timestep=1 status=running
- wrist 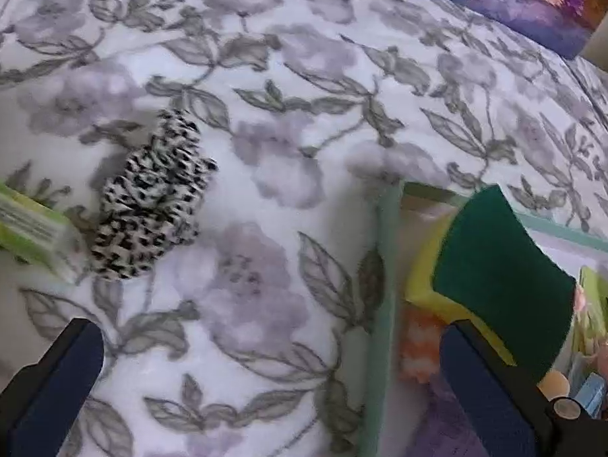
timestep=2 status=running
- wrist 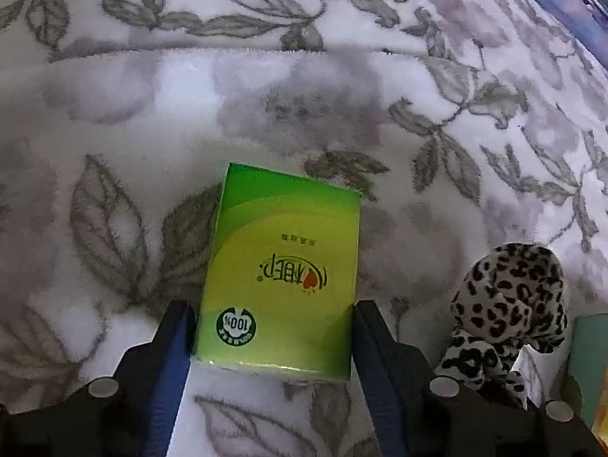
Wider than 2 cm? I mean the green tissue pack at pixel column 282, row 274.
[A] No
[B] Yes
B
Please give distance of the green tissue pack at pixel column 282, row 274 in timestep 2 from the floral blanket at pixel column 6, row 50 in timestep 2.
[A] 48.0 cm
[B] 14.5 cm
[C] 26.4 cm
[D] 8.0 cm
B
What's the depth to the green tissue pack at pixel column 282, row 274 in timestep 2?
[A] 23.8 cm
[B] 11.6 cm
B
